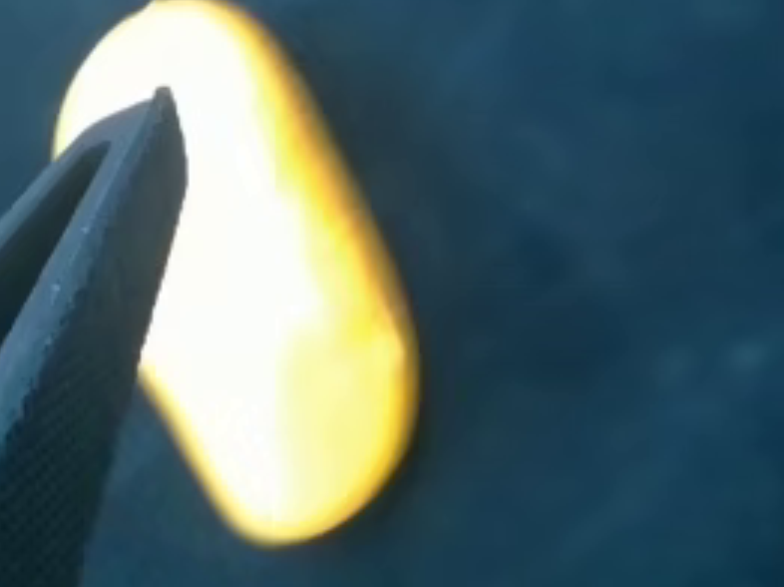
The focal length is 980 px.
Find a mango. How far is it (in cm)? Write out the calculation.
Pixel: (258, 294)
Edges: (126, 18), (357, 511)
Size in pixels = sqrt((357 - 126)^2 + (511 - 18)^2) = 544 px
True size ≈ 11.8 cm
Distance from the camera = focal length * true size / size in pixels = 980 * 11.8 / 544 = 21.3 cm
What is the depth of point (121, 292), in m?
0.110
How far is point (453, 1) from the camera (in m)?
0.227
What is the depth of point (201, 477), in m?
0.251
